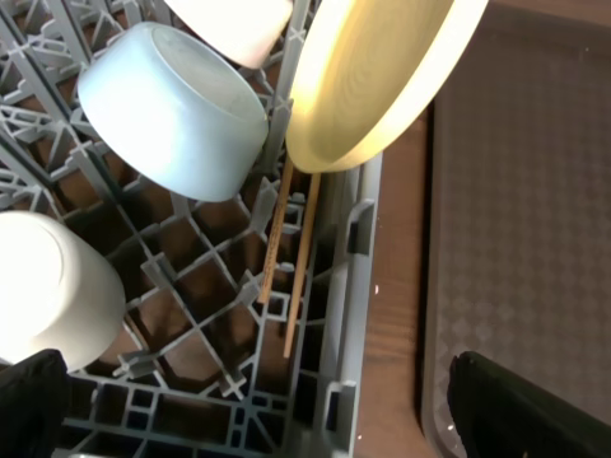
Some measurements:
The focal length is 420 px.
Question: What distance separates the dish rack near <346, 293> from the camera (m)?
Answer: The dish rack near <346, 293> sits about 0.221 m away.

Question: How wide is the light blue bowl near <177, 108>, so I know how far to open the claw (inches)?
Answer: Somewhere near 4.0 in.

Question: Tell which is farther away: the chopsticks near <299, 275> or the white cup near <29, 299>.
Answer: That's the chopsticks.

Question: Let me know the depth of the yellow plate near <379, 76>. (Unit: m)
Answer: Looks like 0.256 m.

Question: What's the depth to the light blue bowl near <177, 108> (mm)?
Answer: Its depth is about 209 mm.

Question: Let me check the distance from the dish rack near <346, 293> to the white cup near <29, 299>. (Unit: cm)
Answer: Around 15.1 cm, point to point.

